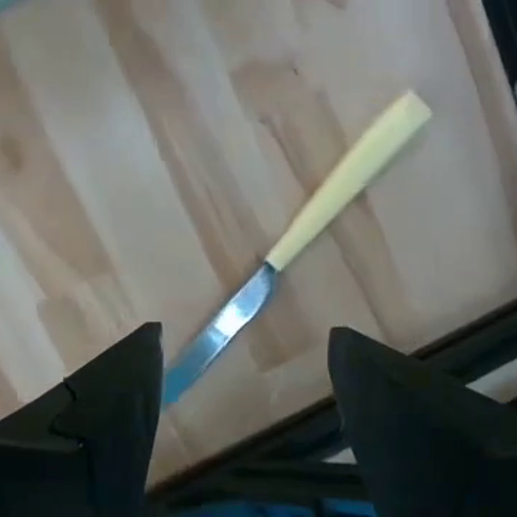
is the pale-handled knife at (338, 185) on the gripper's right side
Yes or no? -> yes
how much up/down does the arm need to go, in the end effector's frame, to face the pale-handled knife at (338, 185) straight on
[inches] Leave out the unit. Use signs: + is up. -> +0.4
